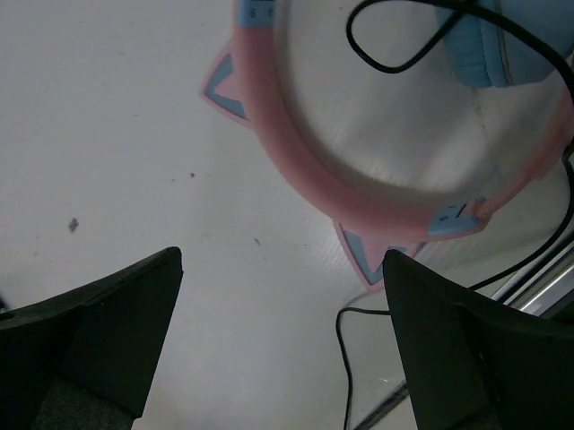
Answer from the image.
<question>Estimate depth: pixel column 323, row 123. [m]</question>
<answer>About 0.221 m from the camera.</answer>
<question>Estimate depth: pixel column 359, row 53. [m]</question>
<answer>About 0.195 m from the camera.</answer>
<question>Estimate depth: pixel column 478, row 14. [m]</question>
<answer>About 0.115 m from the camera.</answer>
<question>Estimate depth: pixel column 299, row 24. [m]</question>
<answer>About 0.208 m from the camera.</answer>
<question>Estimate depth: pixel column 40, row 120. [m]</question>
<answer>About 0.392 m from the camera.</answer>
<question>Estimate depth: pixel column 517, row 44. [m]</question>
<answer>About 0.115 m from the camera.</answer>
